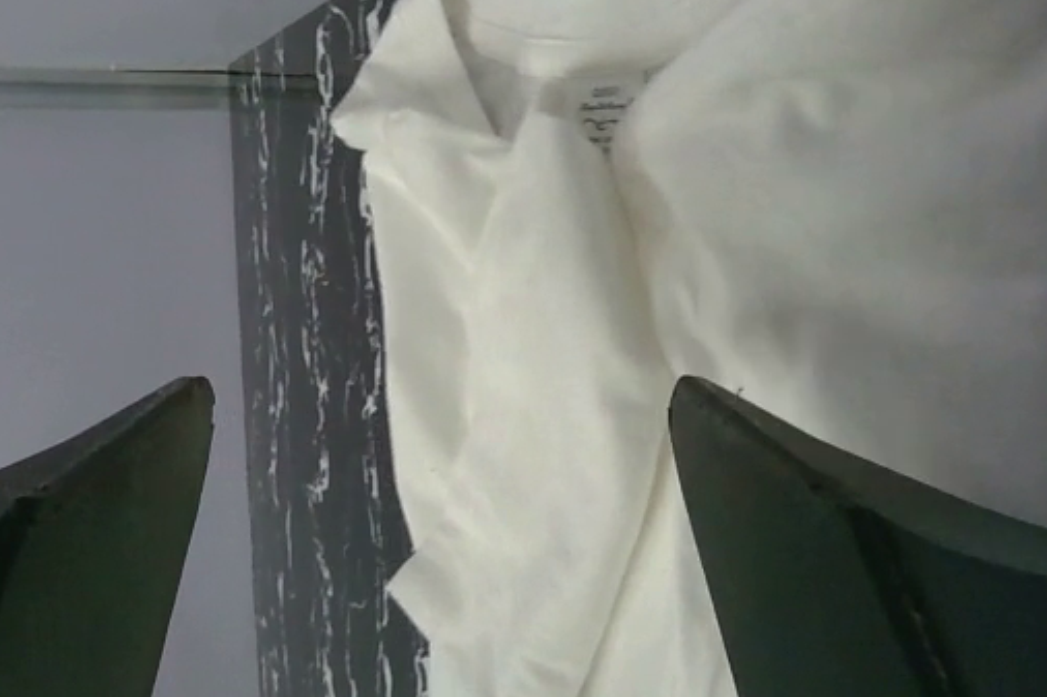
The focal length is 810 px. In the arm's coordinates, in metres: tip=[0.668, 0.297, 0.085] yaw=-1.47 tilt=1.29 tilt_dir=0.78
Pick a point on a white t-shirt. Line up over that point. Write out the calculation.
White t-shirt: at (828, 220)
Where the gripper would land: (645, 375)
Gap right in the image ~ 0.033 m
Gap up in the image ~ 0.031 m
Image right, in the arm's axes = (cos(yaw), sin(yaw)) = (cos(-1.47), sin(-1.47)) = (0.101, -0.995)
Image up, in the arm's axes = (-sin(yaw), cos(yaw)) = (0.995, 0.101)
Move = gap right * image right + gap up * image up = 0.033 * (0.101, -0.995) + 0.031 * (0.995, 0.101) = (0.034, -0.030) m
New position = tip + move = (0.668, 0.297) + (0.034, -0.030) = (0.702, 0.267) m
Distance to move = sqrt(0.034**2 + (-0.030)**2) = 0.045 m
Lined up before the move (within 0.02 m)? 0.045 >= 0.02, so no
